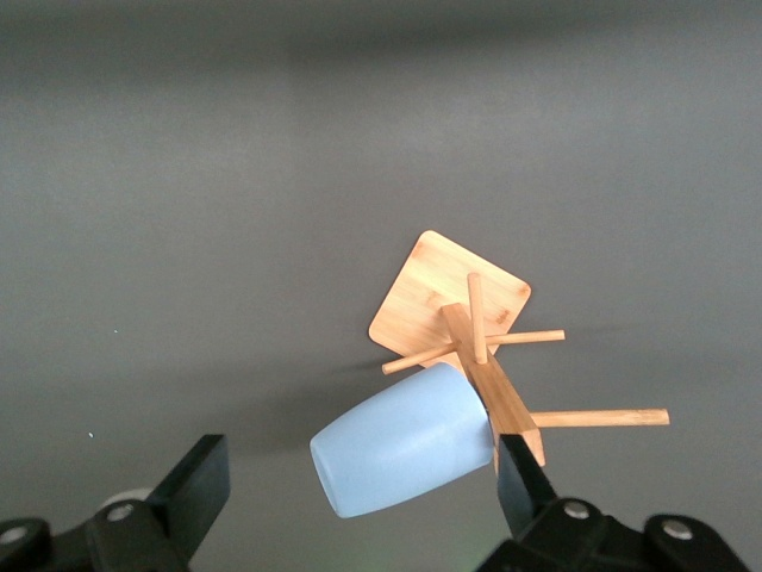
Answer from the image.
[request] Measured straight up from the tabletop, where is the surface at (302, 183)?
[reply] 0 mm.
